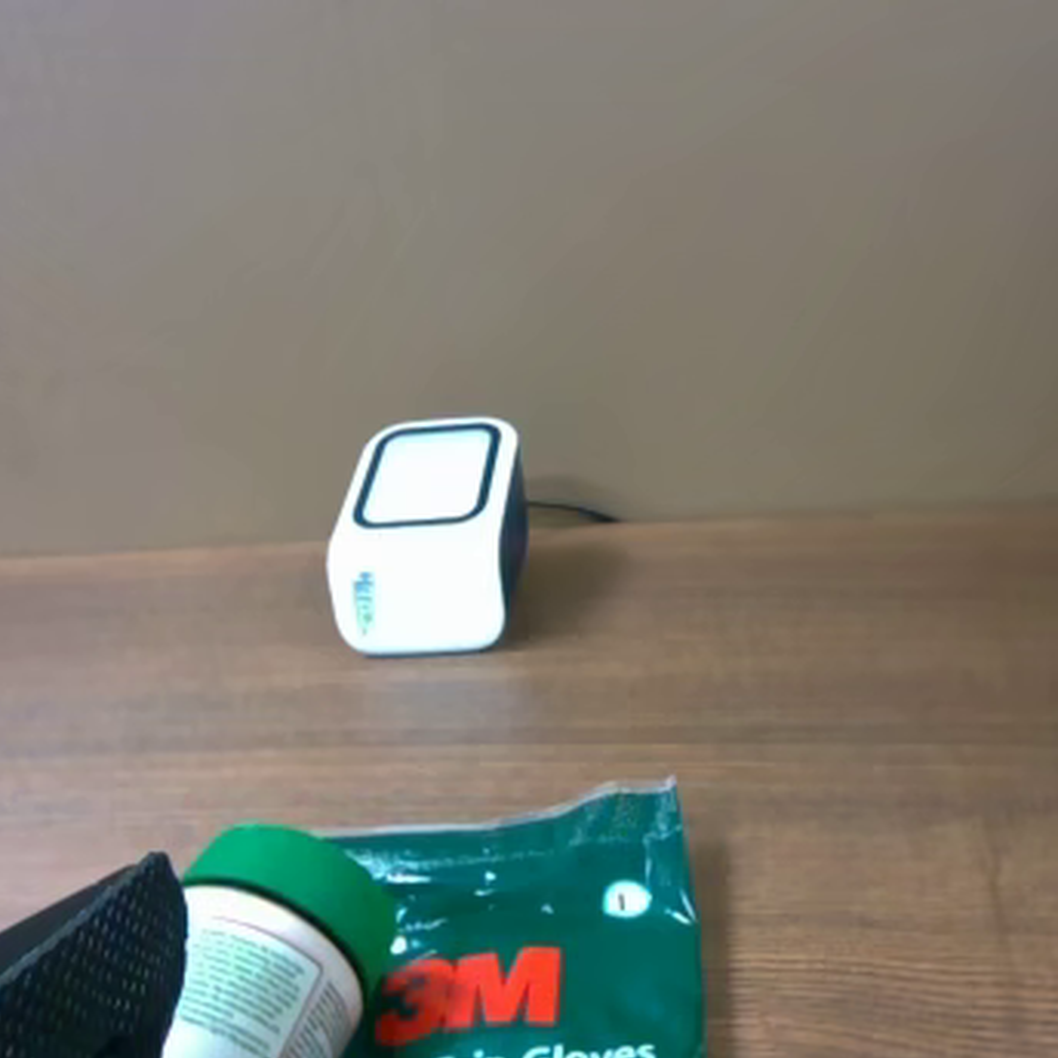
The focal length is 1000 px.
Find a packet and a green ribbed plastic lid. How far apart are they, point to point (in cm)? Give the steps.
Packet: at (536, 1013), depth ≈ 28.9 cm
Green ribbed plastic lid: at (269, 859), depth ≈ 28.0 cm
Gap across the image ≈ 8.8 cm
Depth gap = 28.9 - 28.0 = 0.9 cm
Distance = √(gap across the image² + depth gap²) = √(8.8² + 0.9²) = 8.8 cm
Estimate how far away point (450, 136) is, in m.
0.55
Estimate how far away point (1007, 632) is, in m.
0.48
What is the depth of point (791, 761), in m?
0.41
